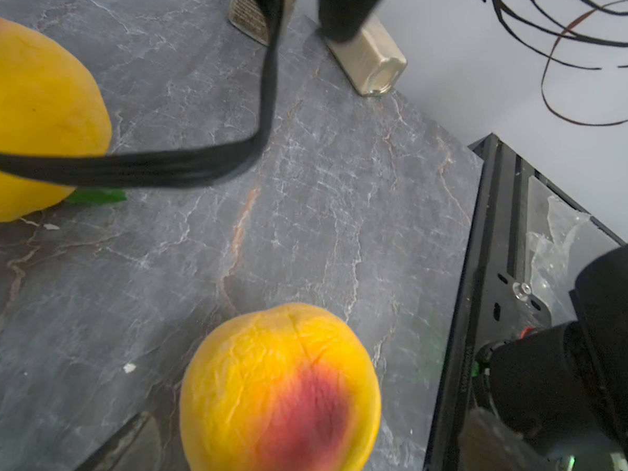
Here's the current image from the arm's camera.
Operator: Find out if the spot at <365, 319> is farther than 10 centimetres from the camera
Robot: Yep.
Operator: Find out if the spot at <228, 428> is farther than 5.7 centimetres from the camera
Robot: Yep.
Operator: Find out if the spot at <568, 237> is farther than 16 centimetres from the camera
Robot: Yep.
